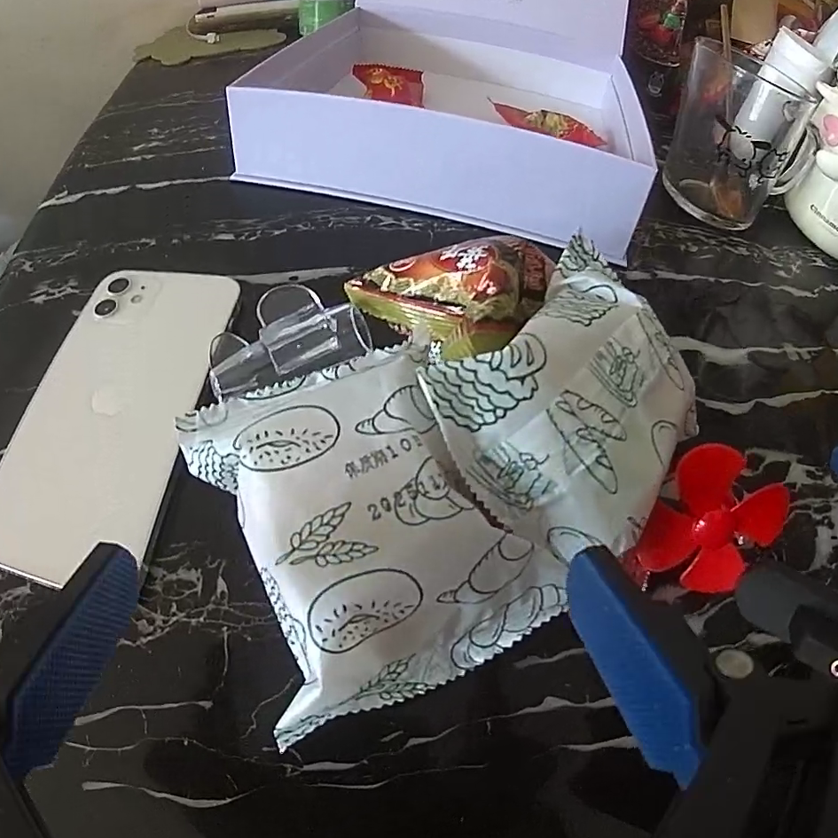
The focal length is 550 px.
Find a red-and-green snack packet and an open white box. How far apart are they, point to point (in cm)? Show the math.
Red-and-green snack packet: at (451, 299), depth ≈ 17.3 cm
Open white box: at (442, 158), depth ≈ 24.6 cm
Gap across the image ≈ 8.4 cm
Depth gap = 24.6 − 17.3 = 7.3 cm
Distance = √(gap across the image² + depth gap²) = √(8.4² + 7.3²) = 11.1 cm
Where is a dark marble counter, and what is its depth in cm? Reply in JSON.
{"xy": [771, 351], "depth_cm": 22.1}
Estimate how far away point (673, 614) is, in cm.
7.8
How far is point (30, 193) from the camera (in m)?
0.69
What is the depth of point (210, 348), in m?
0.20
